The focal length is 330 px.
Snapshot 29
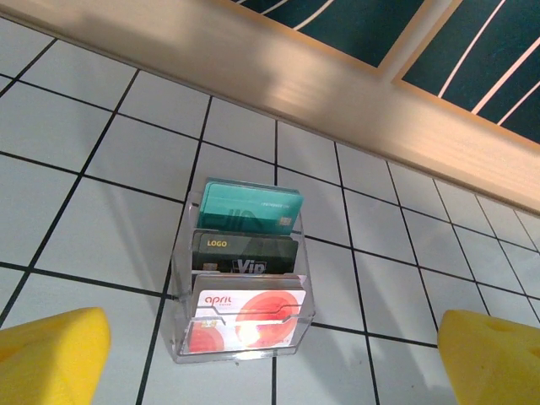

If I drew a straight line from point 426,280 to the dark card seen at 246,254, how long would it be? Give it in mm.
264

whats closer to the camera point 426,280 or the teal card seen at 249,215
teal card seen at 249,215

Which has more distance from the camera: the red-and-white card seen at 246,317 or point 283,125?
point 283,125

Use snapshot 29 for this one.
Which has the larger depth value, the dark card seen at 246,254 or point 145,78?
point 145,78

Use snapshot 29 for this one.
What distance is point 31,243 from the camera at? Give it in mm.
256

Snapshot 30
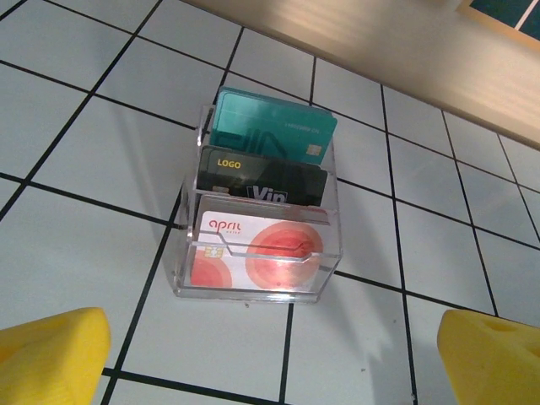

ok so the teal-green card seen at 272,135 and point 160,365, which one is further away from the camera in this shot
teal-green card seen at 272,135

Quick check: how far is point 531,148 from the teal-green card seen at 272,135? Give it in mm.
501

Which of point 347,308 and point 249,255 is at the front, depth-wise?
point 249,255

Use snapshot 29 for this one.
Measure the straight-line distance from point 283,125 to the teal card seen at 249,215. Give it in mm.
242

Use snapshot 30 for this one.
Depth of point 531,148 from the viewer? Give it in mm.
524

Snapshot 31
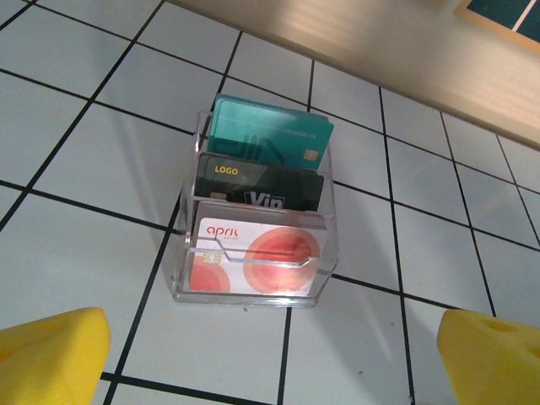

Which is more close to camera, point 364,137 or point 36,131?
point 36,131

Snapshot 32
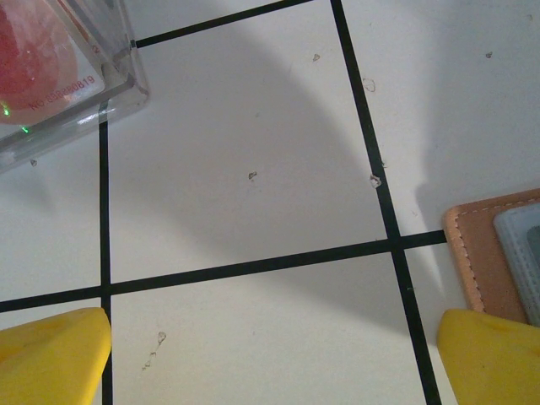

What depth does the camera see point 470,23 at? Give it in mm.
115

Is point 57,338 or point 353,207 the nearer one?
point 57,338

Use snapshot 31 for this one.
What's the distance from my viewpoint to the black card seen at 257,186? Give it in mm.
232

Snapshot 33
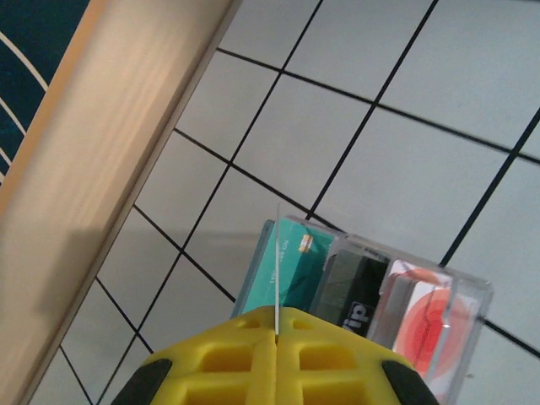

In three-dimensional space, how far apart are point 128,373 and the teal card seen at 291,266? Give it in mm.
246

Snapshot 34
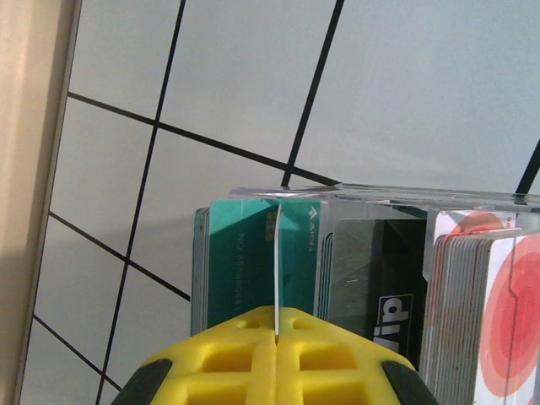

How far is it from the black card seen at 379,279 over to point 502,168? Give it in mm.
74

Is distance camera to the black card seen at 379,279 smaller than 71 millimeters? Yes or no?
No

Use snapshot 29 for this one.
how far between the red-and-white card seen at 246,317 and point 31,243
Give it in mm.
176

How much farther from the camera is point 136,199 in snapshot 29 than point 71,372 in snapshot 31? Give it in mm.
240

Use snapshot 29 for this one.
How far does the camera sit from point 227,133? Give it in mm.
433

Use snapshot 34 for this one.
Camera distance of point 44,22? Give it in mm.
261

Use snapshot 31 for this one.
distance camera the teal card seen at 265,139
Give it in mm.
246

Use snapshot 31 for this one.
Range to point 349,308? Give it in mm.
260

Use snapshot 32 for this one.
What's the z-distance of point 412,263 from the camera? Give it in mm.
100

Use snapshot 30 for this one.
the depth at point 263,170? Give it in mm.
229

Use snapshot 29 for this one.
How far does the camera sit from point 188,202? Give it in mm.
333

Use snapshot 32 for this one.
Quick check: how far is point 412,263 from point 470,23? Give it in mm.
87

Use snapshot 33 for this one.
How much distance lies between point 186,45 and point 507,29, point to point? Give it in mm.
305

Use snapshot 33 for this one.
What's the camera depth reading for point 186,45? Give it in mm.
379

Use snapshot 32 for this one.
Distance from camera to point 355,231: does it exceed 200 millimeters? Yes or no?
No

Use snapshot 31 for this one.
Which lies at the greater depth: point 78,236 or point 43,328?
point 78,236

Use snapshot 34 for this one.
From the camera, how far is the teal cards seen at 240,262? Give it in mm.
112

